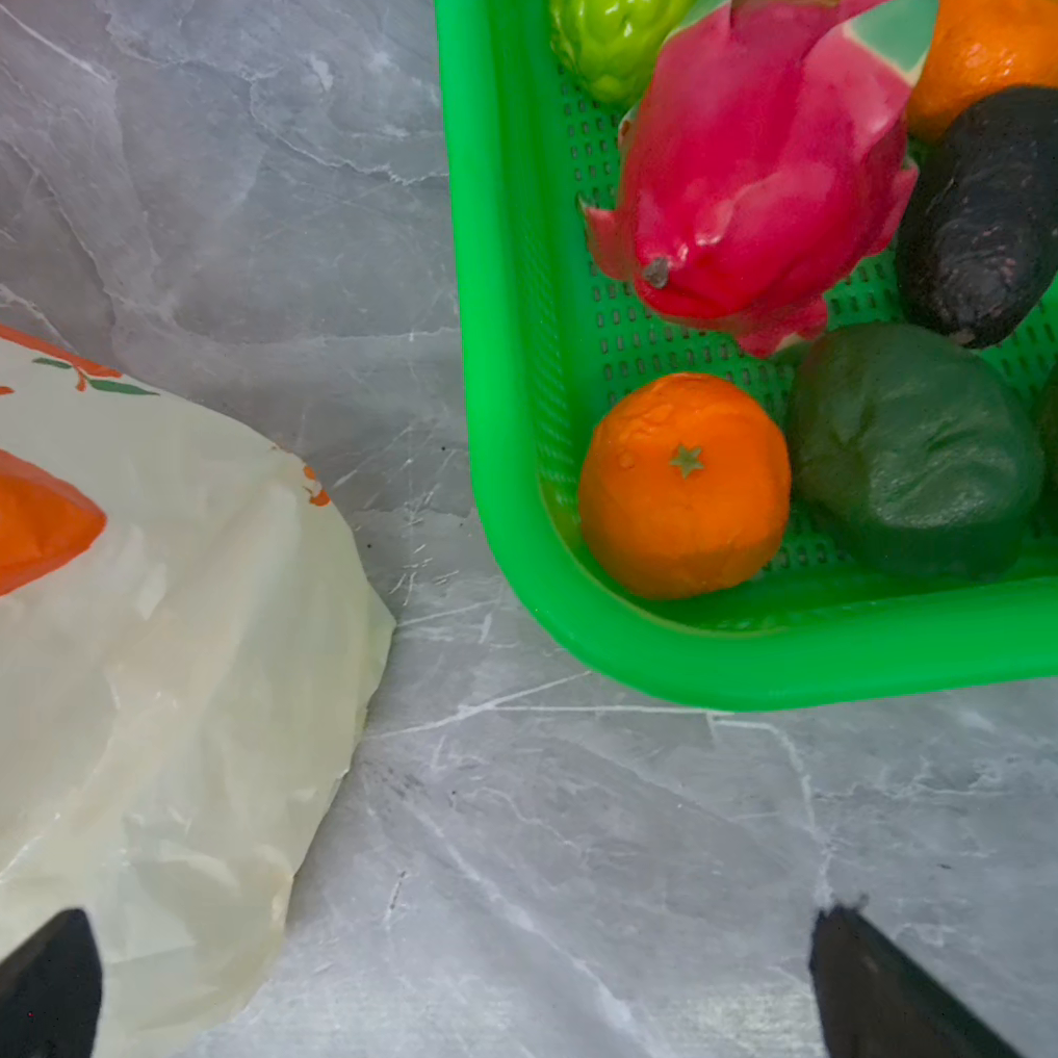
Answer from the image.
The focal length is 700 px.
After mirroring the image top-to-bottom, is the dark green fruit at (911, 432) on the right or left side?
Right.
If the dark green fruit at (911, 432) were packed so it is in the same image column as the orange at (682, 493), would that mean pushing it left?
Yes.
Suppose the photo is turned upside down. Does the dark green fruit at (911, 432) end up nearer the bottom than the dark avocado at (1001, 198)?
No.
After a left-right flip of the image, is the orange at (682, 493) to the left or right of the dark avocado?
Right.
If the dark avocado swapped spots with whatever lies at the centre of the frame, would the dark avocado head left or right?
Left.
